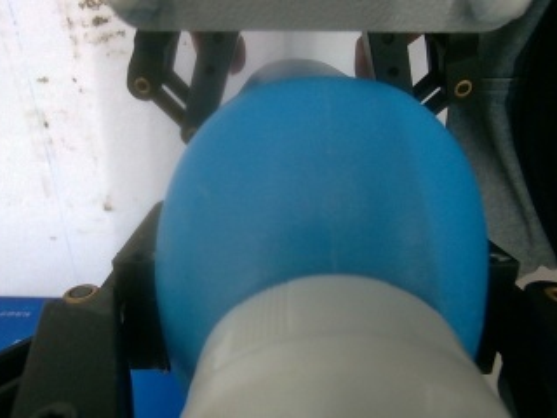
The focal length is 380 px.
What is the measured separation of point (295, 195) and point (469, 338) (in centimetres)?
4.3

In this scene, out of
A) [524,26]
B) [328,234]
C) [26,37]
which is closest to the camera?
[328,234]

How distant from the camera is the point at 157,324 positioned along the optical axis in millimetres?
81

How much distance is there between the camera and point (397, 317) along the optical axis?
54mm

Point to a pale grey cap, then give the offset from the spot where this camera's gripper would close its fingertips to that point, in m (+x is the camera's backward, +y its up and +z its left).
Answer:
(342,366), offset (0.068, -0.011, -0.004)

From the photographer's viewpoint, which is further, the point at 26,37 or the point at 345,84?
the point at 26,37

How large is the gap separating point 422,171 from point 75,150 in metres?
0.279

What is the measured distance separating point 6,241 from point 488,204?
452 millimetres

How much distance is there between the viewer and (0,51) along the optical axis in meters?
0.255

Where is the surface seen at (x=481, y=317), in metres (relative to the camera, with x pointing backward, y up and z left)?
(-0.076, -0.021, -0.040)

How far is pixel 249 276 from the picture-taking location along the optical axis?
0.217 ft

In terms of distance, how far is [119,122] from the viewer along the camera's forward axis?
273mm

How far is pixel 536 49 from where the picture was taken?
1.112ft

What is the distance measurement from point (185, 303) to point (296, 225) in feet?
0.087

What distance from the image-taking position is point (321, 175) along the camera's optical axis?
6.8cm

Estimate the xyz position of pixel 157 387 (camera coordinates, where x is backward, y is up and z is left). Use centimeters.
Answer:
(-23.1, -11.1, 7.6)

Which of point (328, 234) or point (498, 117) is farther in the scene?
point (498, 117)

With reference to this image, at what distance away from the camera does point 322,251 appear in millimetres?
65
